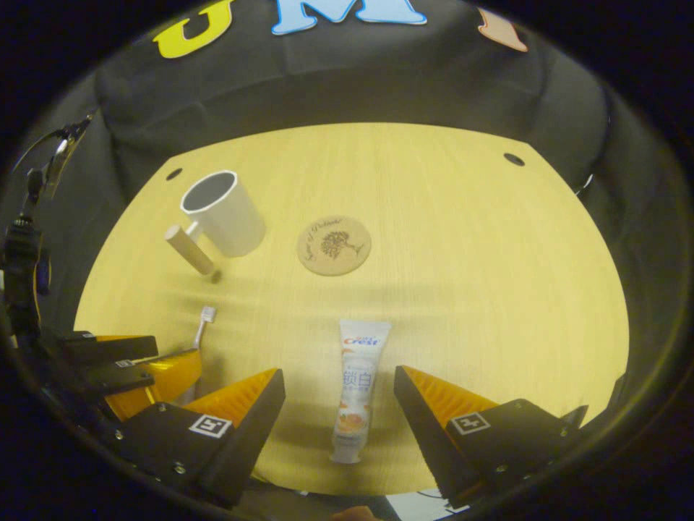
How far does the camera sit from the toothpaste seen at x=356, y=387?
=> 6.0 inches
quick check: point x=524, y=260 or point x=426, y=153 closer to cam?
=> point x=524, y=260
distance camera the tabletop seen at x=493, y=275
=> 9.1 inches
